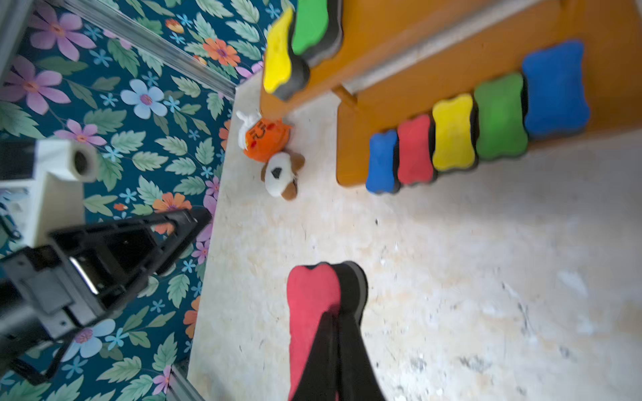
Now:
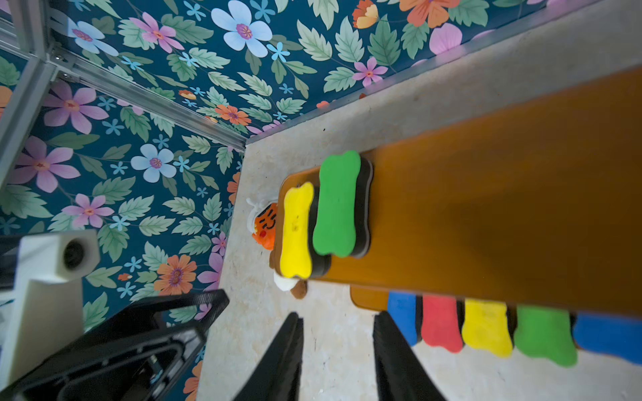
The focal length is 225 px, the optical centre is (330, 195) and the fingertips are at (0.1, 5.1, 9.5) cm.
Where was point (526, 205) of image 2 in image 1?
out of view
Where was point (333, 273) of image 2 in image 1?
[312, 82]
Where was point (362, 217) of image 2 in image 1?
[335, 8]
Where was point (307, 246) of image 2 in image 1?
[287, 52]
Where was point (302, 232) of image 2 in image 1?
[283, 48]
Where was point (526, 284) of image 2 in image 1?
out of view
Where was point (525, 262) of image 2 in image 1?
out of view
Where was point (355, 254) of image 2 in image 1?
[329, 44]
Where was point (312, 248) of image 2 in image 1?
[291, 51]
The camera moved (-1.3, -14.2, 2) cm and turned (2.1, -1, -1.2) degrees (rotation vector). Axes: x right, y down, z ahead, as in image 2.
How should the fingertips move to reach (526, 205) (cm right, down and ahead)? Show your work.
Match in image 1: out of view, so can't triangulate
Depth by eye ≈ 11.0 cm
Right of the camera = (x - centre x) · depth / focal length = (526 - 330) · 11.0 / 225 = 9.6 cm
Down from the camera = (y - centre y) · depth / focal length = (205 - 195) · 11.0 / 225 = 0.5 cm
Offset = (right, down, depth) - fingertips = (9.6, 0.5, 11.0) - (0.1, 5.1, 9.5) = (9.5, -4.6, 1.5) cm
Between the fingers? no
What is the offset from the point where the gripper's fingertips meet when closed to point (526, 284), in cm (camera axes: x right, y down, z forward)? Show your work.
Match in image 1: out of view, so can't triangulate
Depth by eye ≈ 10.4 cm
Right of the camera ≈ 9.1 cm
Down from the camera ≈ 3.9 cm
Offset = (right, down, depth) - fingertips = (9.1, 3.9, 10.4) - (0.1, 5.1, 9.5) = (9.0, -1.2, 0.9) cm
Between the fingers? no
